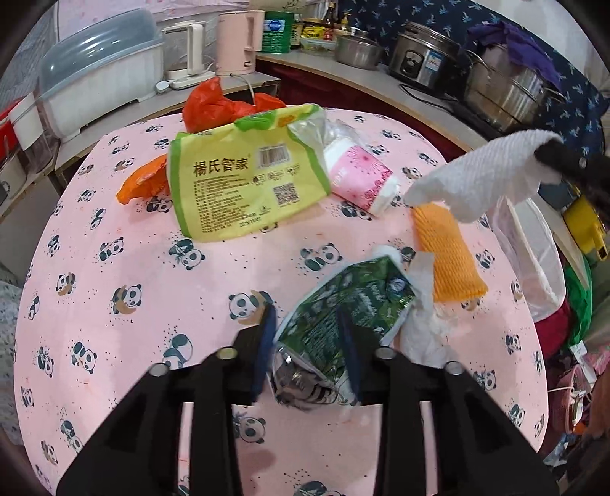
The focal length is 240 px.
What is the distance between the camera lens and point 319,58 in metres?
0.664

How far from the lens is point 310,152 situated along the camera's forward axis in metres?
0.211

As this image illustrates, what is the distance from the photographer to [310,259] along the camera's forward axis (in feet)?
0.681

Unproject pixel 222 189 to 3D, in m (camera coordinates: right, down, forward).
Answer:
(-0.074, -0.052, 0.195)

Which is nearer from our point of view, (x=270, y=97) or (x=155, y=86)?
(x=270, y=97)

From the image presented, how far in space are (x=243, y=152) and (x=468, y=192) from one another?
0.177 meters

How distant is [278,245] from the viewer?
0.212 metres

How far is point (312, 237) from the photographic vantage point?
8.75 inches

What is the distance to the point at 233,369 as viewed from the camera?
7.2 centimetres

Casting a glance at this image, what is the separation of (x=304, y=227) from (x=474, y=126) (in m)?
0.665

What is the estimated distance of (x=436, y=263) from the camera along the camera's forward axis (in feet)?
0.684

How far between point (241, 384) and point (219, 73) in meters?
0.867

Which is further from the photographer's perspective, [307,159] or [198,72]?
[198,72]

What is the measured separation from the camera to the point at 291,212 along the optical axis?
8.53 inches

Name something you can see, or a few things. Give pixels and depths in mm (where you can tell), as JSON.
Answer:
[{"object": "long white sheet", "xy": [484, 176], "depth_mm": 104}, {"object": "green wrapper", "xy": [370, 297]}, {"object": "table", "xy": [114, 324], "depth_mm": 144}]

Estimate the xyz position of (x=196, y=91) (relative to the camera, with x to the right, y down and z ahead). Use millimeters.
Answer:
(-140, -199, 227)

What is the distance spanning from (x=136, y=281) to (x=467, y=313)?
0.324 metres
